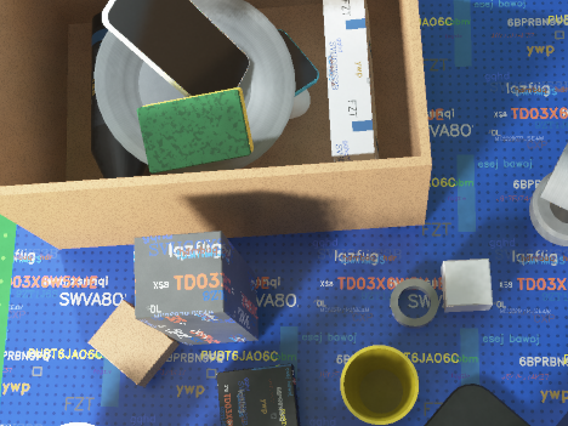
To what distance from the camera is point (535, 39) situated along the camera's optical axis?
1.047 metres

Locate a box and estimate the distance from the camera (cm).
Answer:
(194,288), 81.1 cm

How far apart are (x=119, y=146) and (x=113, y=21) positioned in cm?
15.8

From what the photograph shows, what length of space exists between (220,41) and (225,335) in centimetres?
28.1

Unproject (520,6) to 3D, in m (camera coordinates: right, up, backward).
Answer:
(0.252, 0.220, -1.057)

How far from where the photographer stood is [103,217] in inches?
36.46

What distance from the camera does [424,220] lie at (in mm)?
994

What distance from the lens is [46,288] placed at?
3.419 ft

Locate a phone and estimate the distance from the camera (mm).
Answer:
[172, 33], 924 mm

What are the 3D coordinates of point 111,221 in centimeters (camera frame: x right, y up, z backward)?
(-16.2, -0.8, -94.1)

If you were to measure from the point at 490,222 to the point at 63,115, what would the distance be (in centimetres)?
46.2

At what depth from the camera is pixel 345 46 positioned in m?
0.971

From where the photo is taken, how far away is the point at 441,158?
1028 mm

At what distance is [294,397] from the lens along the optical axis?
96.2cm

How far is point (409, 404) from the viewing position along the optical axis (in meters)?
0.872
